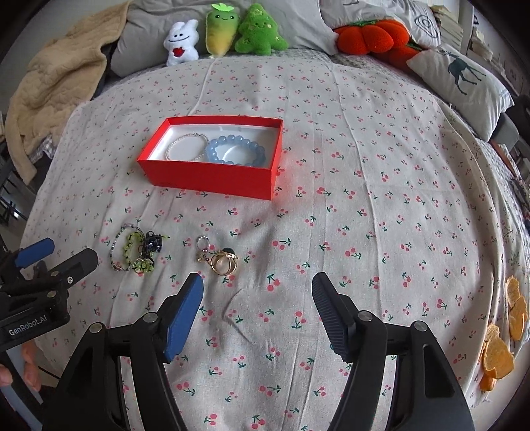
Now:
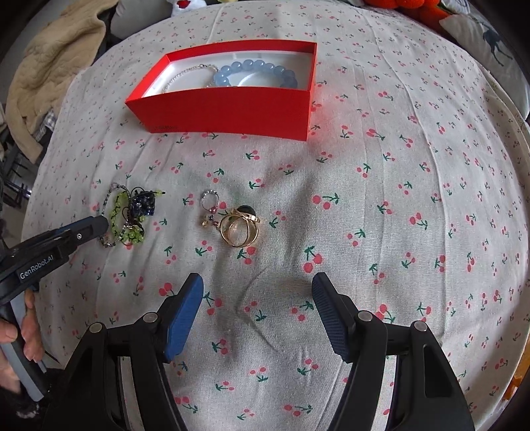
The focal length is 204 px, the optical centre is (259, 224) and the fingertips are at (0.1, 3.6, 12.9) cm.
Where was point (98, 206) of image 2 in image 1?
[108, 239]
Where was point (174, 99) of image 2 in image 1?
[175, 166]
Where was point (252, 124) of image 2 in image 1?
[232, 188]
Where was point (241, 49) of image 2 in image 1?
[226, 122]
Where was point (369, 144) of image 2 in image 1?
[317, 201]
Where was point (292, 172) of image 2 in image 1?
[259, 224]
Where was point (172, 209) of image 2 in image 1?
[175, 248]
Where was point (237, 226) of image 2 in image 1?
[222, 261]
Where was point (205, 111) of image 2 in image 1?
[199, 177]
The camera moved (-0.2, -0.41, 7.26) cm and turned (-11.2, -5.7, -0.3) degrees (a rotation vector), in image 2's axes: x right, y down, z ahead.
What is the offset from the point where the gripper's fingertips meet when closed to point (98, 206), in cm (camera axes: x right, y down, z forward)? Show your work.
Match in image 1: (108, 239)
Lens distortion: too large to triangulate
Depth ≈ 17.2 cm
Right of the camera ≈ -17.6 cm
Down from the camera ≈ -2.0 cm
Offset = (right, down, depth) - fingertips = (-17.6, -2.0, 17.2) - (0.1, 3.6, 12.9) = (-17.7, -5.6, 4.3) cm
Between the fingers? no
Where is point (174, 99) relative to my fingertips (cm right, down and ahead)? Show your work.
Match in image 1: (175, 166)
Lens distortion: too large to triangulate
Depth ≈ 14.2 cm
Right of the camera ≈ -7.4 cm
Down from the camera ≈ -10.8 cm
Offset = (right, down, depth) - fingertips = (-7.4, -10.8, 14.2) - (0.1, 3.6, 12.9) = (-7.5, -14.4, 1.3) cm
Between the fingers? no
